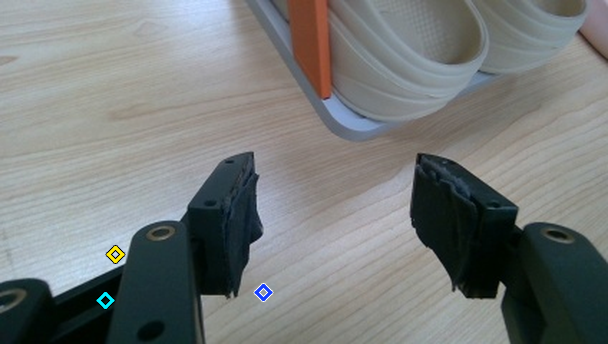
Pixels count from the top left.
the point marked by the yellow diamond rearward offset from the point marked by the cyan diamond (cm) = 8
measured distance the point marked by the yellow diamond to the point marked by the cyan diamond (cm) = 9
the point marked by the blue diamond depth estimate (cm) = 15
